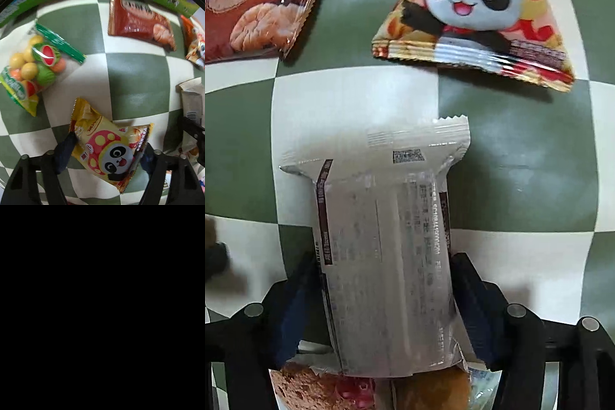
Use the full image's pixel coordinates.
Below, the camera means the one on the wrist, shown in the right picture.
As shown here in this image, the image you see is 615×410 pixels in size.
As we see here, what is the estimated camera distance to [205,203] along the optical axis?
0.116m

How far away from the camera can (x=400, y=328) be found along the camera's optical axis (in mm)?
91

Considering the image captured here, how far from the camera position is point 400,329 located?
9.1 centimetres

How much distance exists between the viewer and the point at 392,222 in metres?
0.090

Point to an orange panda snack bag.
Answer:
(477, 7)

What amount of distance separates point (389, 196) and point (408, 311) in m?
0.041

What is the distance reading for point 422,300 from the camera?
0.091m

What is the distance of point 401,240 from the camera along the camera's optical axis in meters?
0.090

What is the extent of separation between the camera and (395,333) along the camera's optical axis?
0.091 meters

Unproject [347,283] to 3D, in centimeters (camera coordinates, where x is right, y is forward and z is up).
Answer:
(-2.2, 9.2, -2.8)

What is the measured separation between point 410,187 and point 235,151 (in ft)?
0.291

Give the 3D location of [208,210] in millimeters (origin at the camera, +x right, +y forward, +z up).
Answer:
(-109, 117, -5)

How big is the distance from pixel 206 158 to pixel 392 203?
0.349 ft

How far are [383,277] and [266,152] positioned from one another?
77mm

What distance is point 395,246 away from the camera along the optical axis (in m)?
0.090

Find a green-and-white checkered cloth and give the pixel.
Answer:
(538, 163)

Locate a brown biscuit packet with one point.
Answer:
[256, 16]
